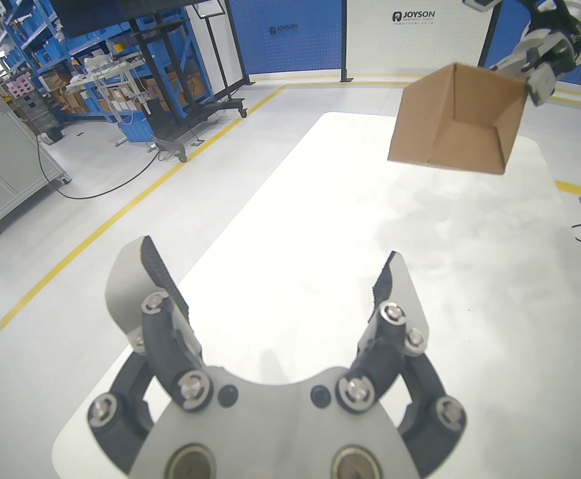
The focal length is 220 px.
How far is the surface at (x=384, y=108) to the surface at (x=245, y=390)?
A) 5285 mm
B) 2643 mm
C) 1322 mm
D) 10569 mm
B
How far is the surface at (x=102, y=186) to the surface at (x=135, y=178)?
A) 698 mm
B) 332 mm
B
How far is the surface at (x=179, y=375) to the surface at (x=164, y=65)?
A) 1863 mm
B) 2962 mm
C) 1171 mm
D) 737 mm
B
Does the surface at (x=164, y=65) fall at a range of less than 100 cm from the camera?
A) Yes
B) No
B
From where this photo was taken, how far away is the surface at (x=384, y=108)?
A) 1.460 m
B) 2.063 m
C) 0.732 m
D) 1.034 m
B
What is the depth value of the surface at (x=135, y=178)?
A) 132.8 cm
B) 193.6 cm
B
